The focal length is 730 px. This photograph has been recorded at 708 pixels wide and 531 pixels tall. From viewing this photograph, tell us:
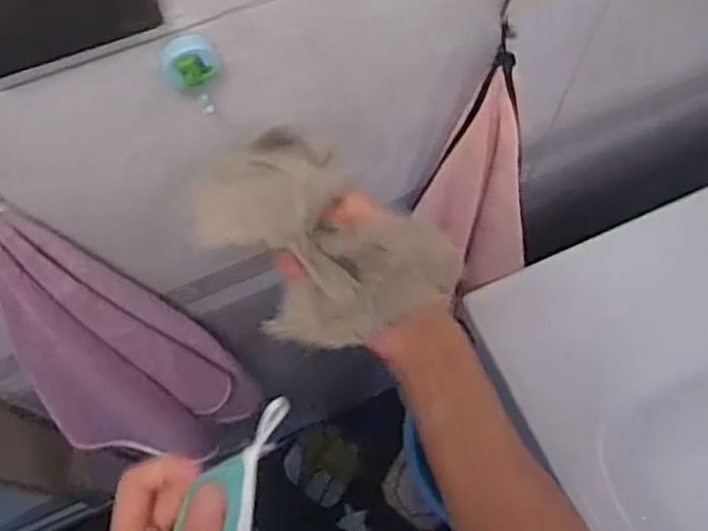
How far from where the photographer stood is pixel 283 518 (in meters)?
1.454

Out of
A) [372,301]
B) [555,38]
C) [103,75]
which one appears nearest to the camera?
[103,75]

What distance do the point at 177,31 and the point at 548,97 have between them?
337 millimetres

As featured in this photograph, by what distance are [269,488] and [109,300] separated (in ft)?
3.380

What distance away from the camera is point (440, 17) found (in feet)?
1.524

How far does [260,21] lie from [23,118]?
0.132 m

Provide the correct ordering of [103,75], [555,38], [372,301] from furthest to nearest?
1. [555,38]
2. [372,301]
3. [103,75]

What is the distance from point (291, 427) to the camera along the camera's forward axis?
58.56 inches

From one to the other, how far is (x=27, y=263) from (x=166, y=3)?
0.194m

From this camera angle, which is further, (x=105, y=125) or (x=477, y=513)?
(x=477, y=513)

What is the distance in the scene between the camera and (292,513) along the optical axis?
1468 millimetres

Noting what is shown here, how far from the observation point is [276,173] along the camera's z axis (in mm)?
456

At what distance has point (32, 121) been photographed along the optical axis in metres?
0.388

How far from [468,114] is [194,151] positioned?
210mm

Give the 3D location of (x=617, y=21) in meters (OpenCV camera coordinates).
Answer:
(0.350, -0.324, 0.953)

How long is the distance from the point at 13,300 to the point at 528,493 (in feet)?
1.173

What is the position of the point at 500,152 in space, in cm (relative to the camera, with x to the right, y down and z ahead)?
(11.7, -9.0, 57.6)

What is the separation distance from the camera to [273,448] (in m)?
1.477

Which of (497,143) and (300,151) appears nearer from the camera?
(300,151)

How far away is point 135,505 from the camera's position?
396mm

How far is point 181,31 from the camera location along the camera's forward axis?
0.367 m

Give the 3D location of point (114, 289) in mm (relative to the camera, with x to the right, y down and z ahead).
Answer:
(-174, 17, 538)

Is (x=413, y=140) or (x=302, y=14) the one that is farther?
(x=413, y=140)
